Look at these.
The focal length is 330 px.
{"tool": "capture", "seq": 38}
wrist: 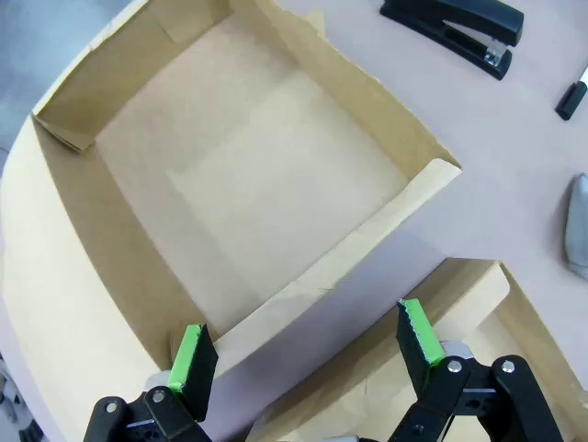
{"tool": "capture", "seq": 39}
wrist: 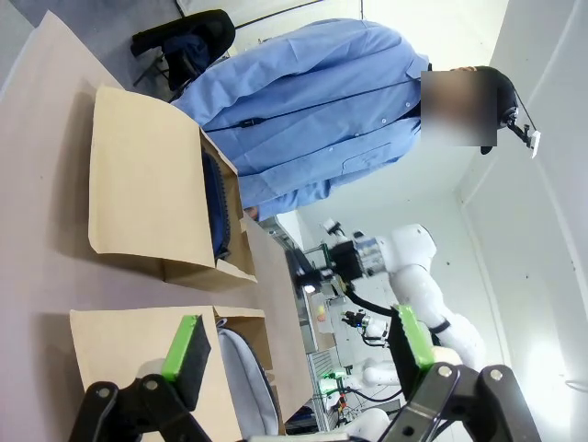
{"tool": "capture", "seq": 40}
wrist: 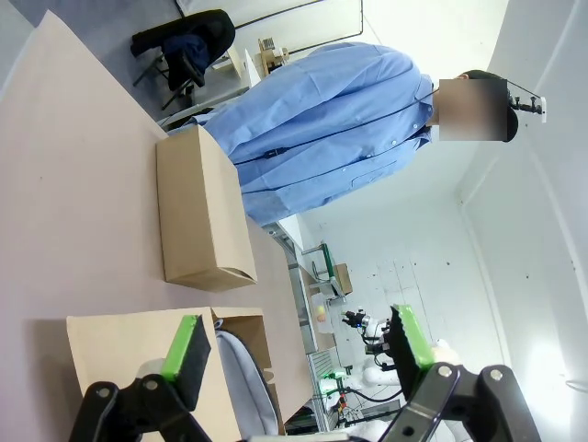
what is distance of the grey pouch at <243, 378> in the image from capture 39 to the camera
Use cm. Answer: 40.6
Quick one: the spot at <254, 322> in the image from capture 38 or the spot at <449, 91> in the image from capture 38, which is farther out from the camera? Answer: spot at <449, 91> in the image from capture 38
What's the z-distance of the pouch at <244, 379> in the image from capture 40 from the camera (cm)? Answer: 41.1
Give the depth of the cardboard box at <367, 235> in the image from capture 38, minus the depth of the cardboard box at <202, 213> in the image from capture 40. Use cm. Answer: -30.1
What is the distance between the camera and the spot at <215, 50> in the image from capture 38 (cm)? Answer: 26.2
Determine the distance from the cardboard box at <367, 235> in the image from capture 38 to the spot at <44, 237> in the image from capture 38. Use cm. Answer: 20.8
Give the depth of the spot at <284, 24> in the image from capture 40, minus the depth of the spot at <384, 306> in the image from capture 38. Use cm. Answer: 253.7
